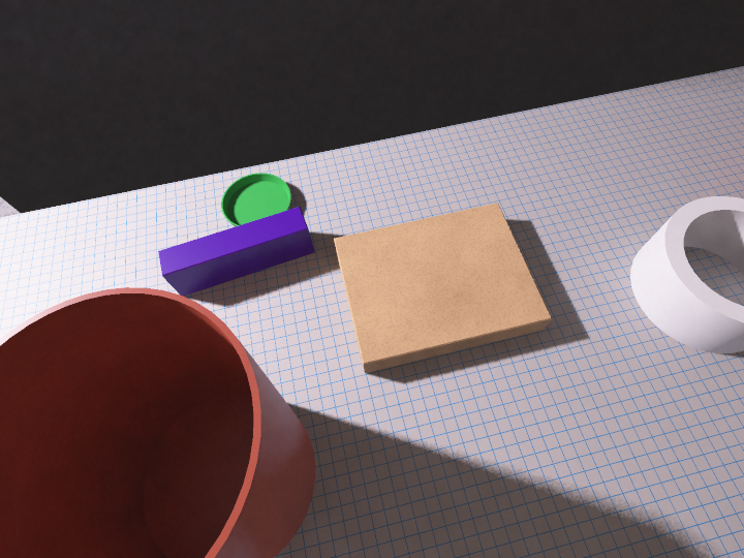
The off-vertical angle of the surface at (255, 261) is 0 deg.
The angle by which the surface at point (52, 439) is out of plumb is 2 deg.
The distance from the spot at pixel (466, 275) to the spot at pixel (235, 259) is 17.0 centimeters.
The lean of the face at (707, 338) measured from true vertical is 0 deg.
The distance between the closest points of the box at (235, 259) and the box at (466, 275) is 1.7 centimeters.
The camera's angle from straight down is 28 deg.
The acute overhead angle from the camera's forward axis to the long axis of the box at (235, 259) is 73 deg.
